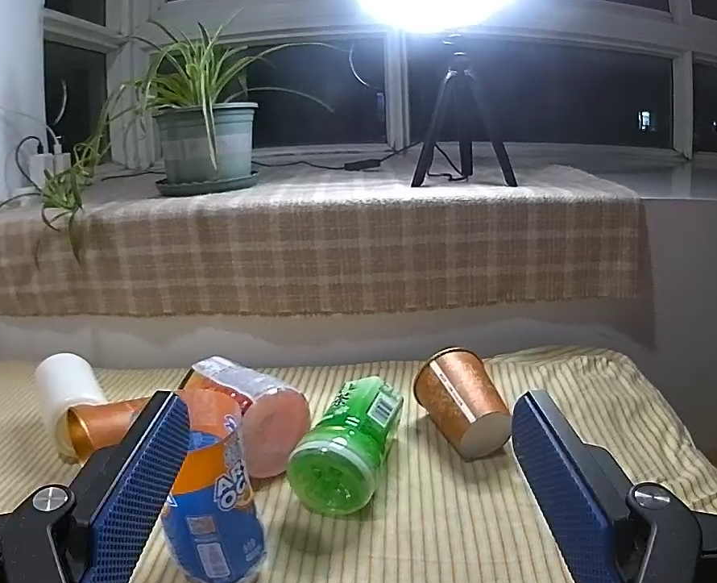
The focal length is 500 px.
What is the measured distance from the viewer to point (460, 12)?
52.7cm

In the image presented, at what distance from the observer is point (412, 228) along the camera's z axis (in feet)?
1.743

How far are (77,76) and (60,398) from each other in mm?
938

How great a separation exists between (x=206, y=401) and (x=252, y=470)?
0.118m

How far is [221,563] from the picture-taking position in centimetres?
25.3

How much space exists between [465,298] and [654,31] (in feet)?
3.872

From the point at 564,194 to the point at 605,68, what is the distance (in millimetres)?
953

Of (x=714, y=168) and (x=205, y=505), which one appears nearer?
(x=205, y=505)

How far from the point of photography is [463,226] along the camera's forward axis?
53.1cm

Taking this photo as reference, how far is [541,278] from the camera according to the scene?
549 millimetres

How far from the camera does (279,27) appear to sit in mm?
1109

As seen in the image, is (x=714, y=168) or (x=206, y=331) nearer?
(x=206, y=331)

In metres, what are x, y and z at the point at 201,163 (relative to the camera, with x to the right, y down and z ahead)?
(-0.203, -0.164, 0.603)

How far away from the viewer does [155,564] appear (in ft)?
0.929

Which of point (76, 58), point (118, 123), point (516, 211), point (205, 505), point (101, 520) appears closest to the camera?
point (101, 520)

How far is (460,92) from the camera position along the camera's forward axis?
1.868ft

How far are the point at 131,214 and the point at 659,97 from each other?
142.6 centimetres

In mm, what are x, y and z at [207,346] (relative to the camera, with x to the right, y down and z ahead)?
(-183, 68, 581)

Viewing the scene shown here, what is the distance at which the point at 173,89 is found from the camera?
1.898ft

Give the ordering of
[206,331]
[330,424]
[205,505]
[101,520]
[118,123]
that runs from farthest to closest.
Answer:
1. [118,123]
2. [206,331]
3. [330,424]
4. [205,505]
5. [101,520]

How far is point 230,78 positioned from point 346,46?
2.183 feet

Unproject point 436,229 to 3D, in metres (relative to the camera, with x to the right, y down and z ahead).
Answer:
(0.084, -0.067, 0.531)

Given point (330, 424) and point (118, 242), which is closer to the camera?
point (330, 424)
